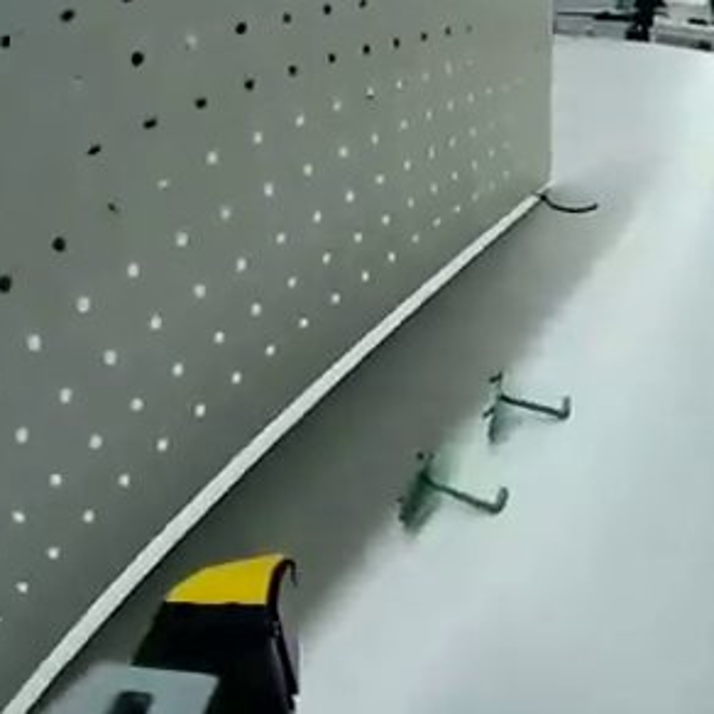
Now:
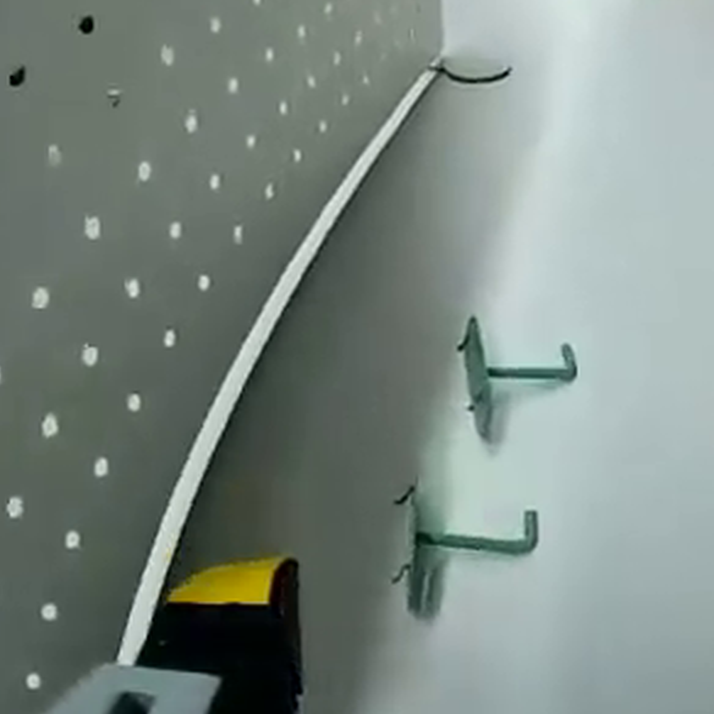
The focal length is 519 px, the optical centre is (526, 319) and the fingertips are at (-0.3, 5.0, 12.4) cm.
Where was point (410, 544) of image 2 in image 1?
[416, 483]
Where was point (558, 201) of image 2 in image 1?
[601, 306]
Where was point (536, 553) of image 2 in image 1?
[503, 513]
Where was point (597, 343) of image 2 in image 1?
[594, 399]
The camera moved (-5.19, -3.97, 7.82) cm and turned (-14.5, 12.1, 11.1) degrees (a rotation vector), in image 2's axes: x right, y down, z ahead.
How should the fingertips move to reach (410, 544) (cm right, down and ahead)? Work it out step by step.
Match in image 1: (416, 483)
Lens distortion: large, but it has little effect on this depth
With the camera's turn undone = (416, 483) rotated by (14.5, -12.1, -11.1) degrees = (326, 381)
Parallax in y = 381 - 544 = -163 px
Pixels from centre = 381 - 319 = 62 px
Depth = (focal length × move down - pixels from centre × move ahead) / parallax = (519 × (-3.97) - 62 × 7.82) / (-163) = (-2060.43 - 484.84) / (-163) = -2545.27 / (-163) = 15.6 cm
Right of the camera ≈ -3.8 cm
Down from the camera ≈ 7.4 cm
Offset = (right, down, depth) - fingertips = (-3.8, 7.4, 15.6) - (-0.3, 5.0, 12.4) = (-3.5, 2.4, 3.2) cm
Between the fingers? no
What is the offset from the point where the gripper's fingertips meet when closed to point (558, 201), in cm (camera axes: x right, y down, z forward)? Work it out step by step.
Match in image 1: (601, 306)
Lens distortion: small
With the camera's turn undone = (601, 306) rotated by (14.5, -12.1, -11.1) degrees = (475, 168)
Parallax in x = 475 - 558 = -83 px
Pixels from centre = 475 - 526 = -51 px
Depth = (focal length × move right - pixels from centre × move ahead) / parallax = (519 × (-5.19) - (-51) × 7.82) / (-83) = (-2693.61 - (-398.82)) / (-83) = -2294.79 / (-83) = 27.6 cm
Right of the camera ≈ 1.8 cm
Down from the camera ≈ -6.4 cm
Offset = (right, down, depth) - fingertips = (1.8, -6.4, 27.6) - (-0.3, 5.0, 12.4) = (2.1, -11.4, 15.2) cm
Between the fingers? no
